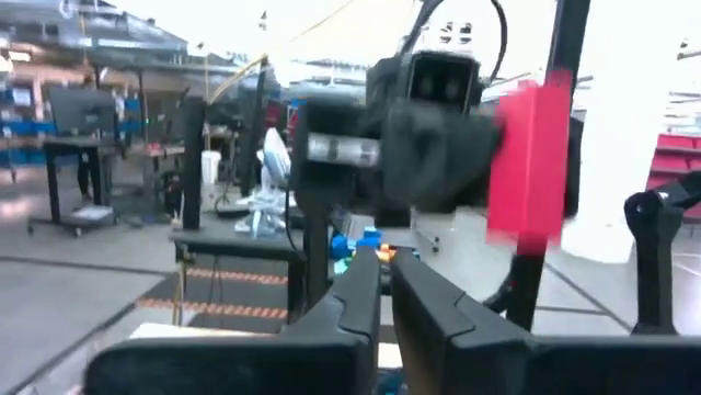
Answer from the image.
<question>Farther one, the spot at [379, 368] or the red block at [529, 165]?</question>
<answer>The spot at [379, 368].</answer>
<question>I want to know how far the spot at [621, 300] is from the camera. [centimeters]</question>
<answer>336 centimeters.</answer>
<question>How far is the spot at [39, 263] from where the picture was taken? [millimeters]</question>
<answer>3118 millimeters.</answer>
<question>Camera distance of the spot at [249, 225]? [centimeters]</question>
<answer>110 centimeters.</answer>
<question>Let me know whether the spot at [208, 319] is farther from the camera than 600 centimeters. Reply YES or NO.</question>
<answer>NO.</answer>
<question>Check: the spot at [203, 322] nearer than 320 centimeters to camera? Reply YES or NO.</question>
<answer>YES.</answer>
